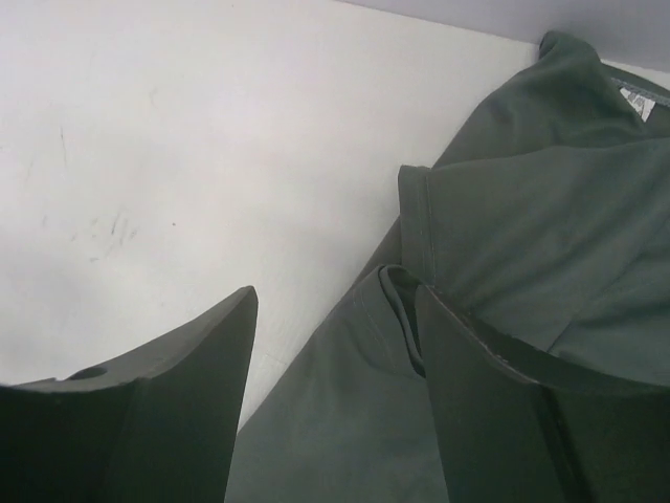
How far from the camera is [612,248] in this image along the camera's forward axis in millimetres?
232

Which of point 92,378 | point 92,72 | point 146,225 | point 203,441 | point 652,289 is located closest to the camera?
point 92,378

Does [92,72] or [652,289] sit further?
[92,72]

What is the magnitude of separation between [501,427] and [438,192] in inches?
7.89

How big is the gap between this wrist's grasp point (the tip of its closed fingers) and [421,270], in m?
0.107

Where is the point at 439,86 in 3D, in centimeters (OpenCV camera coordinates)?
(6.9, -11.7, 28.9)

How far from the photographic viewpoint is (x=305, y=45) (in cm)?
31.8

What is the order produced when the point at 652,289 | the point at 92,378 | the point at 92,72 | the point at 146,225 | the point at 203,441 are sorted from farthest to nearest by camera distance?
the point at 92,72
the point at 146,225
the point at 652,289
the point at 203,441
the point at 92,378

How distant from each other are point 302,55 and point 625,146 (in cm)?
23.3

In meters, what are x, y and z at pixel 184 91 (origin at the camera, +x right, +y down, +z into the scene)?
(-0.129, -0.130, 0.330)

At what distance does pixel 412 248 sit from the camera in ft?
0.807

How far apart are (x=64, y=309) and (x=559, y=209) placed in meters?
0.363

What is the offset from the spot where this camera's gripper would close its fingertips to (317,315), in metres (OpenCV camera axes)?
(-0.015, 0.026, 0.122)

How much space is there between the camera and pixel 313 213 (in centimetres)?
28.7

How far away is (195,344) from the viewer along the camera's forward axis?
0.301ft

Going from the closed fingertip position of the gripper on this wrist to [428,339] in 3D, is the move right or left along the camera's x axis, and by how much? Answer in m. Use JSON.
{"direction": "right", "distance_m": 0.030}

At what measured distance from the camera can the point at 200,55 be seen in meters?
0.335

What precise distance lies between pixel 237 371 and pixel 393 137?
0.213 meters

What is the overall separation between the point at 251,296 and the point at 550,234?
0.183 metres

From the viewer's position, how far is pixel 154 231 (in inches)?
12.20

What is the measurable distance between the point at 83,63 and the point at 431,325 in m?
0.398

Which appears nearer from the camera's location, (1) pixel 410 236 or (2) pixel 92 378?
(2) pixel 92 378

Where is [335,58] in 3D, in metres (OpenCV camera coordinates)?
(-0.005, -0.147, 0.310)

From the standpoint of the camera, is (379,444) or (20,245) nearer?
(379,444)

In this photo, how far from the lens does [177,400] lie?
78mm

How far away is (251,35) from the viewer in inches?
12.97

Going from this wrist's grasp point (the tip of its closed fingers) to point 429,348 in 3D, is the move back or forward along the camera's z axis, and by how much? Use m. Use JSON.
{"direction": "back", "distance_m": 0.020}
